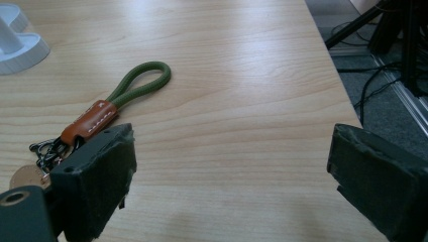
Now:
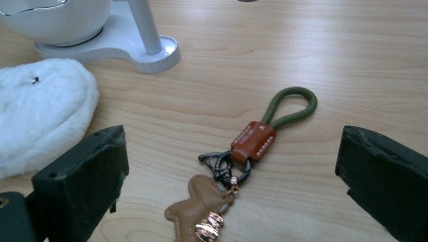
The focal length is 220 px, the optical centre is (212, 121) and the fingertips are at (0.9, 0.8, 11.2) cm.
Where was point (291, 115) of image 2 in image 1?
[136, 88]
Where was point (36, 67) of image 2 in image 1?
out of view
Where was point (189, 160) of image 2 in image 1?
[23, 153]
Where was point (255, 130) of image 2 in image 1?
[93, 108]
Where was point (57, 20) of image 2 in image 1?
out of view
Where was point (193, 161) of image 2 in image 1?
[27, 153]
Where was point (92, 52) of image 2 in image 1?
out of view
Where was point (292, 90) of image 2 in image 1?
[146, 65]
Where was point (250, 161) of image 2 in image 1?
[79, 140]
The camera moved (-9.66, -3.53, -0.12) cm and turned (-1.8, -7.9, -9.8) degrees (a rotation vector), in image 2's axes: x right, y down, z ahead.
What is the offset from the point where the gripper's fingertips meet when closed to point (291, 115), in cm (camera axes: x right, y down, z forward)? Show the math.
In image 1: (136, 88)
Lens distortion: small
Corrected for the turn = (136, 88) rotated by (1.8, 7.9, 9.8) degrees = (175, 73)
Shift in x = 175 - 291 = -116 px
Pixels from centre = 175 - 212 = -37 px
Depth = (focal length * move right - pixels from centre * move ahead) / shift = (220 * (-9.66) - (-37) * (-0.12)) / (-116) = (-2125.2 - 4.44) / (-116) = -2129.64 / (-116) = 18.4 cm
Right of the camera = (x - centre x) * depth / focal length = (291 - 212) * 18.4 / 220 = 6.6 cm
Down from the camera = (y - centre y) * depth / focal length = (115 - 121) * 18.4 / 220 = -0.5 cm
From the fingertips = (right, down, depth) - fingertips = (6.6, -0.5, 18.4) - (0.9, 0.8, 11.2) = (5.7, -1.3, 7.2) cm
Between the fingers? no
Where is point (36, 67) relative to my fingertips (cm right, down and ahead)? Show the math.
In image 1: out of view, so can't triangulate
Depth: about 21.8 cm
Right of the camera: about -17.7 cm
Down from the camera: about -5.5 cm
From the fingertips = (right, down, depth) - fingertips = (-17.7, -5.5, 21.8) - (0.9, 0.8, 11.2) = (-18.6, -6.3, 10.6) cm
Between the fingers? no
